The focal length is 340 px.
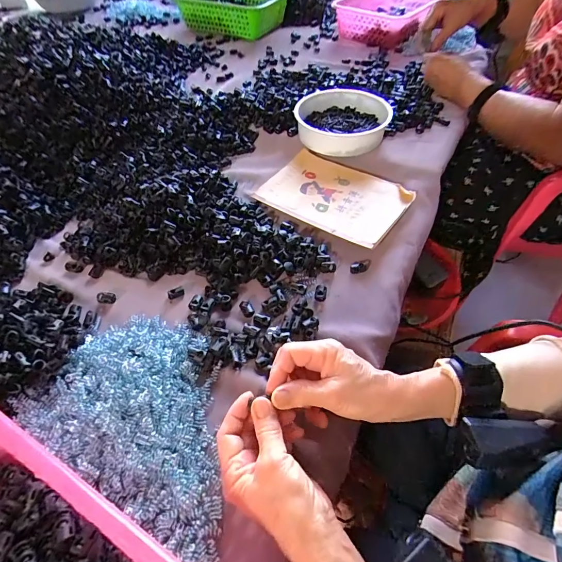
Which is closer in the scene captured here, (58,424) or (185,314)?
(58,424)

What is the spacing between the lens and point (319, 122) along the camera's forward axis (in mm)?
637

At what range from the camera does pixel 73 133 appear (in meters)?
0.574

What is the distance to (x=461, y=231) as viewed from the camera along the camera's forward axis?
2.535 ft

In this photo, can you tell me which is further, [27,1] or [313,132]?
[27,1]

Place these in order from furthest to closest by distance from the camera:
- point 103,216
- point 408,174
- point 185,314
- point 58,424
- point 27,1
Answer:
1. point 27,1
2. point 408,174
3. point 103,216
4. point 185,314
5. point 58,424

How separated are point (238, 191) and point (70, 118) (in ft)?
1.023

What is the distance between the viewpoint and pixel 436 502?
33.8 cm

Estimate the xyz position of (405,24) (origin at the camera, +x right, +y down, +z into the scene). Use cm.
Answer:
(31.4, -64.6, 86.3)

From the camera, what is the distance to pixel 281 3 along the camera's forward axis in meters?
0.922

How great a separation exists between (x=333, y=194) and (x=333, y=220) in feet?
0.210

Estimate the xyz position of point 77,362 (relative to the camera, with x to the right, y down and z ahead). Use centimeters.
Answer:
(-21.3, 8.5, 35.9)

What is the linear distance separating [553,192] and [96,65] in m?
0.879

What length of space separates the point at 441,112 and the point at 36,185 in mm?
730

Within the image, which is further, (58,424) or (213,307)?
(213,307)

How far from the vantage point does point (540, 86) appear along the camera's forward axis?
624mm

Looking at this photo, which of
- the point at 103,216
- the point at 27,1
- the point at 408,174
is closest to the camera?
the point at 103,216

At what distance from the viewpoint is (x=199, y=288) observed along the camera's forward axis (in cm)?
43.5

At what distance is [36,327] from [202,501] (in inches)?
10.11

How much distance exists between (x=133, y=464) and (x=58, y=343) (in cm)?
15.6

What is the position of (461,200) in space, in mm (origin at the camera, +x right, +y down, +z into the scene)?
(388, -173, 734)

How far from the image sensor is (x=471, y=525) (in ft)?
0.885

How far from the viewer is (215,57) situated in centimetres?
85.2
